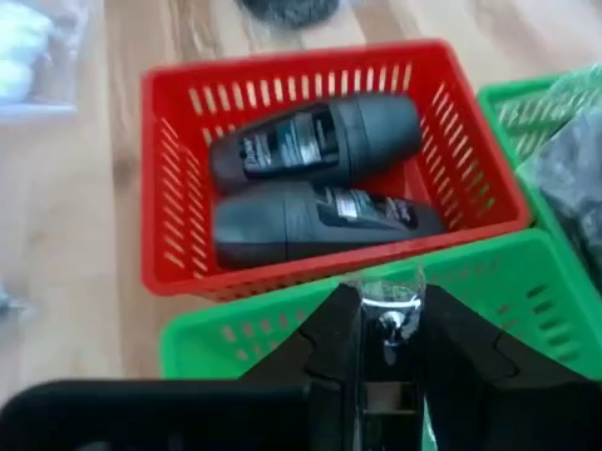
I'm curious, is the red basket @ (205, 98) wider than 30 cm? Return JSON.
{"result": false}
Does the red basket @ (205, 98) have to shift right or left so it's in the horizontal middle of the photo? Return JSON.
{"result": "right"}
